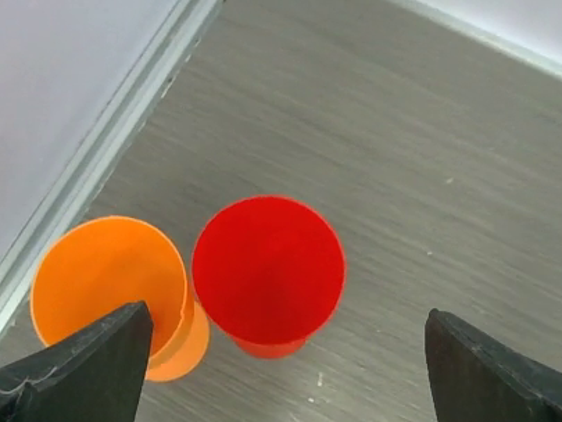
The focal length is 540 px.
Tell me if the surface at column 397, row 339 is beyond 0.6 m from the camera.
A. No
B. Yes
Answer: A
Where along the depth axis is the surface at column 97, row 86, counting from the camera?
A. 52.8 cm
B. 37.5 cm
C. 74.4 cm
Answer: A
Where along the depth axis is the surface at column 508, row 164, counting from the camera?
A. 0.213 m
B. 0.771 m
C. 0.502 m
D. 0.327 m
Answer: C
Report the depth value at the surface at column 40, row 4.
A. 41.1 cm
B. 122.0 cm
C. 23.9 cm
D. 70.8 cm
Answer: A
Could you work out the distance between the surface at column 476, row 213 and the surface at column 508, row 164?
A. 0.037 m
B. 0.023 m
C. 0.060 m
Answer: C
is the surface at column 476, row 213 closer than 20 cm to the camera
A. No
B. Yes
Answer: A
